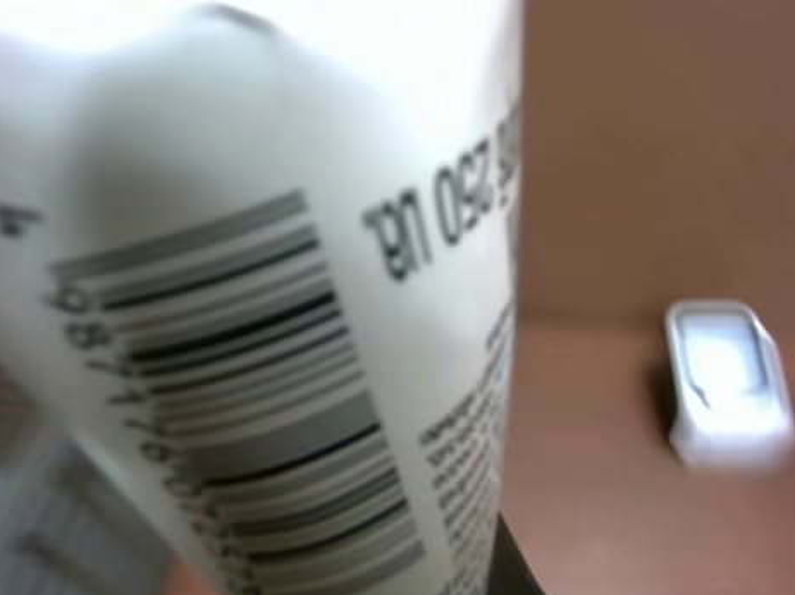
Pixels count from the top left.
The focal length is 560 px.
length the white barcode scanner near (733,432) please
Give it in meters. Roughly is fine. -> 0.16m
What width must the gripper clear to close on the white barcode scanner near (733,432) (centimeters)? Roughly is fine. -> 10cm
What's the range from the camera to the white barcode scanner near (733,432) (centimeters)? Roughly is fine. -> 52cm
